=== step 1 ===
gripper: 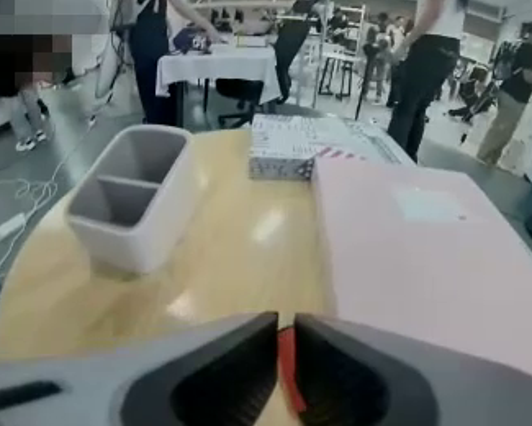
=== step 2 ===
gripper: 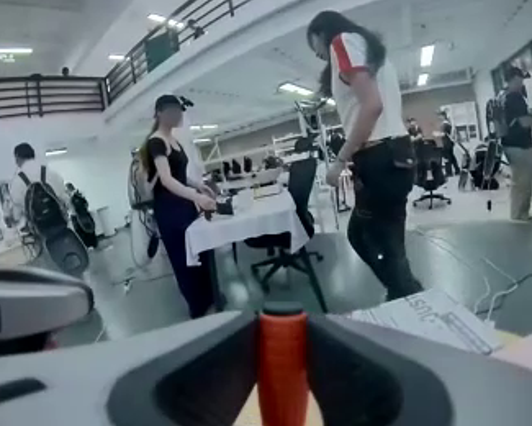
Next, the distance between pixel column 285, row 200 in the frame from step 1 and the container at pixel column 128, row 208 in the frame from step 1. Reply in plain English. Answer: Looks like 18.0 cm.
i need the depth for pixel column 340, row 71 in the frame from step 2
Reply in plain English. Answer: 74.3 cm from the camera.
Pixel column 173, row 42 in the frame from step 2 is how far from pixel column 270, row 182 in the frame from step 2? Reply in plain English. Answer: My estimate is 315.9 cm.
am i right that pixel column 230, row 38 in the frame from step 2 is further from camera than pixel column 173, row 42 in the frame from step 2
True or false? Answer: False
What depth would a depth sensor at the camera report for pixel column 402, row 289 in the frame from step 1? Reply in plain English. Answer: Looks like 17.0 cm.
